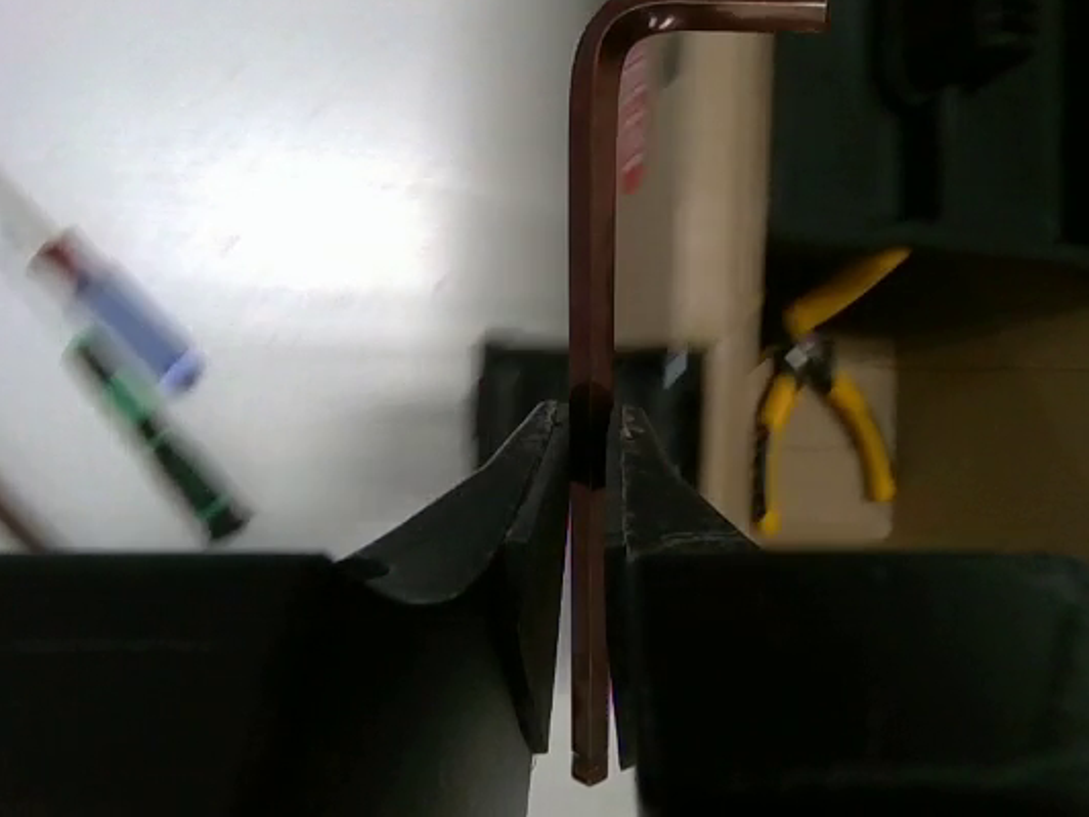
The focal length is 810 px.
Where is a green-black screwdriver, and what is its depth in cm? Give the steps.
Location: (222, 519)
Edge pixels: (80, 335), (232, 533)
Span in pixels = sqrt((232 - 80)^2 + (533 - 335)^2) = 250 px
True span ≈ 9.9 cm
Depth = focal length * true span / span in pixels = 810 * 9.9 / 250 = 32.1 cm
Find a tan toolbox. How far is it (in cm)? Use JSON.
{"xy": [1081, 433], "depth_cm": 35.9}
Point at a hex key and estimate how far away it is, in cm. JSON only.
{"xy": [645, 9], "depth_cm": 12.0}
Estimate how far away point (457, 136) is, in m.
0.381
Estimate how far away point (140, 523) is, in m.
0.325
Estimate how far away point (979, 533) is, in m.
0.410
